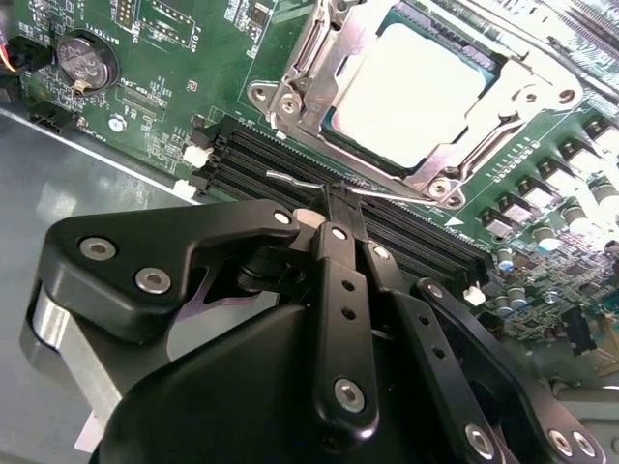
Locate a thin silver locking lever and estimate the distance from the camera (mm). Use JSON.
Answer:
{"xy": [290, 180], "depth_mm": 170}

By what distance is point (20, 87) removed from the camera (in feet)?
0.547

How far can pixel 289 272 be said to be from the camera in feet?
0.379

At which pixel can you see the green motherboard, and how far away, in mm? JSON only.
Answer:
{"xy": [163, 86], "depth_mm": 155}

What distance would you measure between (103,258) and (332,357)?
4.7cm

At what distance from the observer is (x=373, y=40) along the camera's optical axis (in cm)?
12.2

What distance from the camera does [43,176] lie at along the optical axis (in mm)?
160

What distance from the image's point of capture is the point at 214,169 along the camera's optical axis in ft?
0.539

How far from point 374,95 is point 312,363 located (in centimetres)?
9.9

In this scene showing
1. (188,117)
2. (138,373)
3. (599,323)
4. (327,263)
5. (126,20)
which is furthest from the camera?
(599,323)

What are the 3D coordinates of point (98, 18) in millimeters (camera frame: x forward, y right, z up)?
(141, -78, 78)

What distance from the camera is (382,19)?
118 millimetres

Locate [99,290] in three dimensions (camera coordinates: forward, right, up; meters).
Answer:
(0.067, -0.037, -0.011)

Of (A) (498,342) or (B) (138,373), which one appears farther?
(A) (498,342)

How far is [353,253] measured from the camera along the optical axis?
119 millimetres

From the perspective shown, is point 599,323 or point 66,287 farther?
point 599,323

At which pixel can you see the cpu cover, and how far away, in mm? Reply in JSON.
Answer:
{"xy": [314, 58], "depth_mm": 131}

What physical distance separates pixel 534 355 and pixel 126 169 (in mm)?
250

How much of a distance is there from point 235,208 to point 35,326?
5.4 centimetres

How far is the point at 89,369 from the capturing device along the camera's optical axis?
67 millimetres
